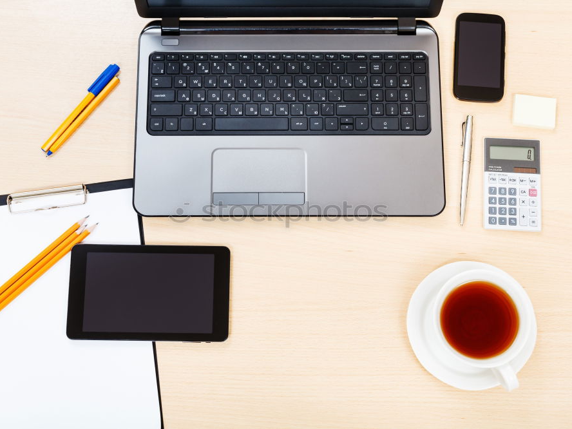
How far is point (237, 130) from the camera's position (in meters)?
0.65

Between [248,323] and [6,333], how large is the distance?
36 centimetres

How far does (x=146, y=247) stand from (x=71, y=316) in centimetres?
15

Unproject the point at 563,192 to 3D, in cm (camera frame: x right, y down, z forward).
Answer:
(44, -4, 67)

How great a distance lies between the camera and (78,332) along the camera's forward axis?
0.61 m

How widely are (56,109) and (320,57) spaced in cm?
44

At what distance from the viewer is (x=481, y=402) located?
618 mm

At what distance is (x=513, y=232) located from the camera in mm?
655

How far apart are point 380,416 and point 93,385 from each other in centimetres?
42

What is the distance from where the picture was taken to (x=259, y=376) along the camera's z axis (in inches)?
24.2

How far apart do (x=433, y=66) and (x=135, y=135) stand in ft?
1.57

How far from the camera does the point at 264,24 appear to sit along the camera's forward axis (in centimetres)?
67

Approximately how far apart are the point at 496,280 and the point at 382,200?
0.19 m

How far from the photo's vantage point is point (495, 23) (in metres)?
0.69

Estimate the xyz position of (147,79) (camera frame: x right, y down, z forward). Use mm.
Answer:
(-218, -212, 653)

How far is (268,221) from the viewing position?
2.15 ft

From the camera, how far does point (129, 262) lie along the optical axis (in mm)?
622

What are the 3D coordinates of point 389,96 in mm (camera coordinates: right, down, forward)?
(161, -184, 657)
